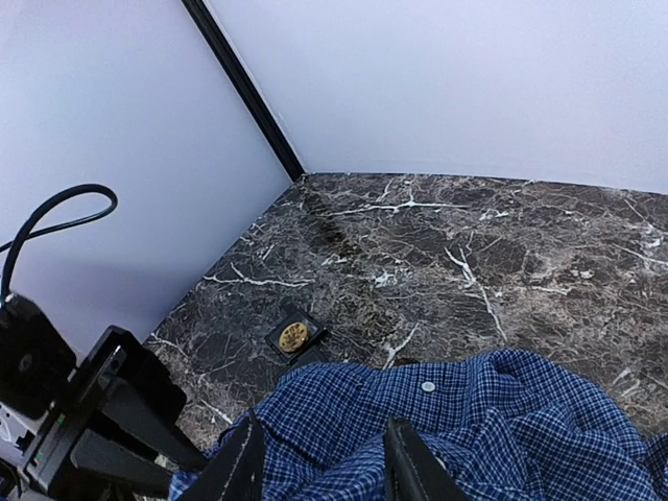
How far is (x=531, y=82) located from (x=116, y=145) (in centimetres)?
69.8

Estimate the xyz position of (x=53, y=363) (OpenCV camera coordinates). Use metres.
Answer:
(-0.108, 0.045, 0.109)

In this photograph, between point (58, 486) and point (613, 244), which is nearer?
point (58, 486)

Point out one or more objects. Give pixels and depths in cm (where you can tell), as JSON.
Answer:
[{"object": "small black tray", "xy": [293, 336], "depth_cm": 45.6}, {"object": "garment", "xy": [501, 418]}]

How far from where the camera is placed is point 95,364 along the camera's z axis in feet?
0.495

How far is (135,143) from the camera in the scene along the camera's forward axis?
0.604m

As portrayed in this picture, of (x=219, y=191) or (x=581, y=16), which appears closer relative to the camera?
(x=581, y=16)

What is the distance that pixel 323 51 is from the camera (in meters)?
0.572

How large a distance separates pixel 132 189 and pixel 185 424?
0.440 m

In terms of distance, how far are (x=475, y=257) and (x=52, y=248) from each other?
2.256ft

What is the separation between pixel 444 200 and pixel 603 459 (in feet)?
1.444

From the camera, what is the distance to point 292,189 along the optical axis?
82.7 cm

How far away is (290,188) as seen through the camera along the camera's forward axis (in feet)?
2.725

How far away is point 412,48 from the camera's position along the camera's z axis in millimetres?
466

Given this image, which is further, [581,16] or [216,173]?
[216,173]

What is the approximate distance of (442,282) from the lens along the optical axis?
0.428 m

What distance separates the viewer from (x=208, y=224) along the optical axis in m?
0.735

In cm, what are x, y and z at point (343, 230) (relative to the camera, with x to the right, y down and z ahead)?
(3.3, -3.6, 61.0)
